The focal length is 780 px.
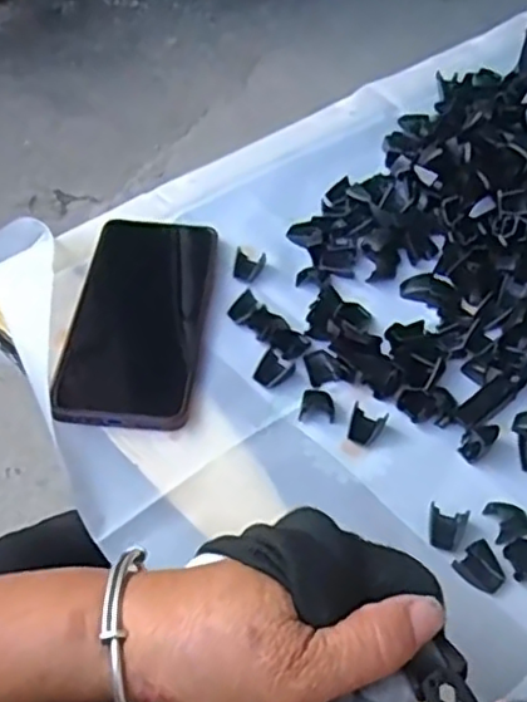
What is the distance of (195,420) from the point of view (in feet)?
1.425

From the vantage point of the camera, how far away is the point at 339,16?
5.566 ft

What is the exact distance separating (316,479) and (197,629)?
0.168 m

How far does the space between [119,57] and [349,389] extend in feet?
4.173

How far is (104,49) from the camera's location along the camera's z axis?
153.9 cm

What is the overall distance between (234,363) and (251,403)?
32 mm

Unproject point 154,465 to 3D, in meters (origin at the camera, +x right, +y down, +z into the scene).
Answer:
(-0.058, 0.061, 0.413)

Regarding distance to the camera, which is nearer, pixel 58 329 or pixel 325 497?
pixel 325 497

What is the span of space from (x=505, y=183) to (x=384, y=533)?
0.928 ft

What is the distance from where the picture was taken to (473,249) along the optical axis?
51.4 cm

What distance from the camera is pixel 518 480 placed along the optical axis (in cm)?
41.0

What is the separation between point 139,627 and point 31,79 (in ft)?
4.504

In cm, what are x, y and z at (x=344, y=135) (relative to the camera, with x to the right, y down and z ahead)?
(6.4, -17.0, 62.3)

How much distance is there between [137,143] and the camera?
140.2 cm

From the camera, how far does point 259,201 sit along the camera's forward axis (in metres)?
0.563

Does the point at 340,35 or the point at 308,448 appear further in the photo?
the point at 340,35

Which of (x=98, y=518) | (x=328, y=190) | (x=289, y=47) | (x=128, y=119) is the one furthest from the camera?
(x=289, y=47)

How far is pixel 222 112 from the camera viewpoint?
1491 mm

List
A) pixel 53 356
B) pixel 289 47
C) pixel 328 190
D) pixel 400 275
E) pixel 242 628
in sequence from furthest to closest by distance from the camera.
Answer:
1. pixel 289 47
2. pixel 328 190
3. pixel 400 275
4. pixel 53 356
5. pixel 242 628

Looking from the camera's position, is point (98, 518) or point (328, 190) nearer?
point (98, 518)

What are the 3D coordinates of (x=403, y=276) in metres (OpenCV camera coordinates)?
(0.094, -0.049, 0.523)

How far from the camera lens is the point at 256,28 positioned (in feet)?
5.449

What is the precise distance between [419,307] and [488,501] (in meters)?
0.149
